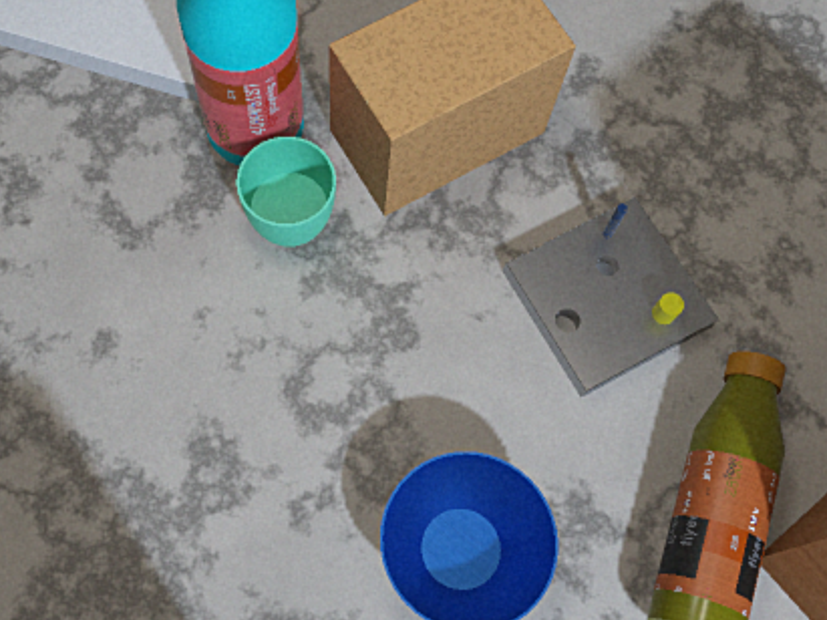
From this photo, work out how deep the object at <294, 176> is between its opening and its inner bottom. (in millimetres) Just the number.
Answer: 37
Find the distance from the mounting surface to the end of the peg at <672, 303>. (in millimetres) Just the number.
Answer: 17
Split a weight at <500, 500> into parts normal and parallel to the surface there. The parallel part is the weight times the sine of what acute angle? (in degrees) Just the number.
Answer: 57
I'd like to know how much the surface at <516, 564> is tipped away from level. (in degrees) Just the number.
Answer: 55
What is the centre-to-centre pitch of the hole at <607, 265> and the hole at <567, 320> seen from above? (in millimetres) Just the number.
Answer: 42
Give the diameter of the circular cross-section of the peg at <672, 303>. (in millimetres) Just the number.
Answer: 13
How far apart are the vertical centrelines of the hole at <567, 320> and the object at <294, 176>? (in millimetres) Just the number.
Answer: 174
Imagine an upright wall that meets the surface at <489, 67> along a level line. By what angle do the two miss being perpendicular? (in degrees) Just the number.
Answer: 0
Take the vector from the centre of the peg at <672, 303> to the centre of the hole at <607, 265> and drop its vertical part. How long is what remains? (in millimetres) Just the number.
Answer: 41
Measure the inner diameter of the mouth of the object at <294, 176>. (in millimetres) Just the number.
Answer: 52
